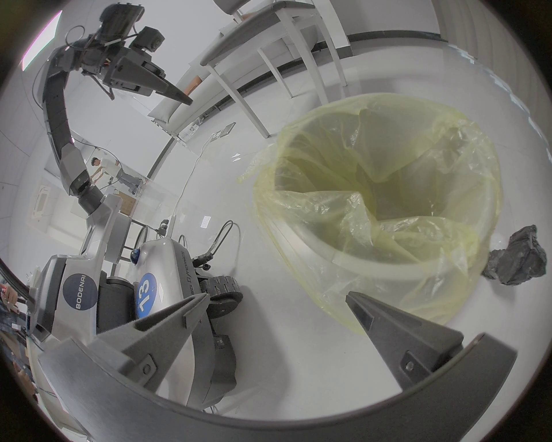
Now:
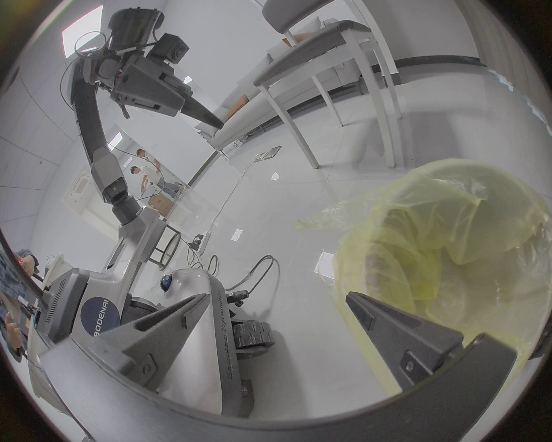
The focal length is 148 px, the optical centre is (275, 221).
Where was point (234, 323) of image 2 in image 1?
[199, 280]
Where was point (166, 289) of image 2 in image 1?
[135, 262]
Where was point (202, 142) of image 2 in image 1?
[158, 131]
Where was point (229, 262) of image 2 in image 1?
[195, 237]
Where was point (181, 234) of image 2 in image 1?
[147, 226]
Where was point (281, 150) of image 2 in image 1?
[235, 127]
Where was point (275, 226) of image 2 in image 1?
[233, 194]
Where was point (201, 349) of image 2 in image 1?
[170, 299]
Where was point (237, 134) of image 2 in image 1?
[192, 116]
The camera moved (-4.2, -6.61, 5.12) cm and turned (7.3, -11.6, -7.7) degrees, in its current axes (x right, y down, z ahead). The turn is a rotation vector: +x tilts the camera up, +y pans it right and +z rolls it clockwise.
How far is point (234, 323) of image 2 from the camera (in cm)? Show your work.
In image 1: (199, 280)
Lens distortion: too large to triangulate
Depth by eye ≈ 29.9 cm
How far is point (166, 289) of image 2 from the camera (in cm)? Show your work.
In image 1: (135, 262)
Lens distortion: too large to triangulate
Depth by eye ≈ 28.8 cm
